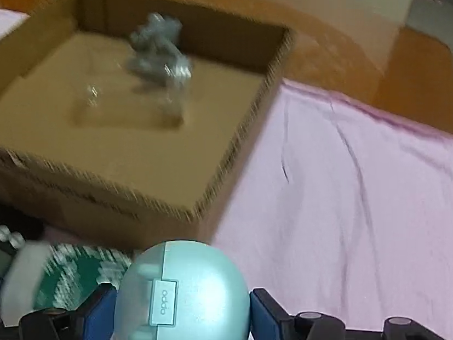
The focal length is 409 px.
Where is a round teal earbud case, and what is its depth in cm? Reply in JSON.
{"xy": [192, 316], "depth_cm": 12.3}
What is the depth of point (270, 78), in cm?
29.9
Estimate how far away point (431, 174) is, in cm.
34.0
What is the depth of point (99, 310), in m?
0.12
